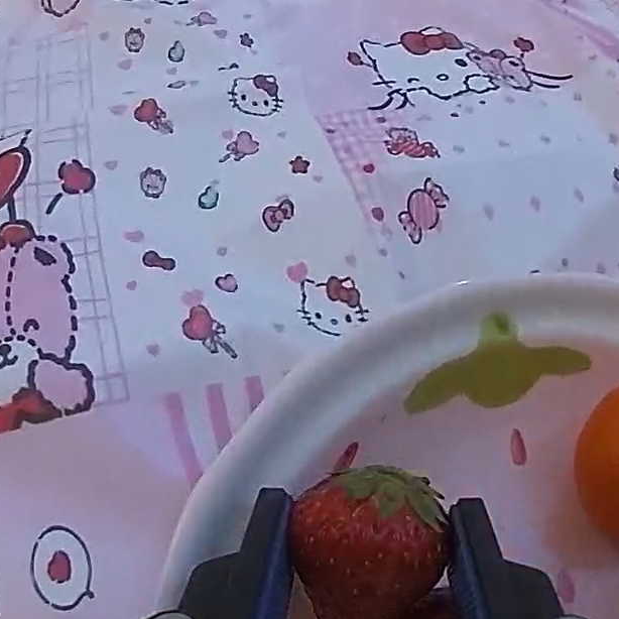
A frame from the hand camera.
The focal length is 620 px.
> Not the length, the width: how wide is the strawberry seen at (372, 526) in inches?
1.2 inches
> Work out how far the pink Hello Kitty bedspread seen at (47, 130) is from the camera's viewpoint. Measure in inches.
6.6 inches
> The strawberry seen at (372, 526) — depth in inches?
4.3 inches
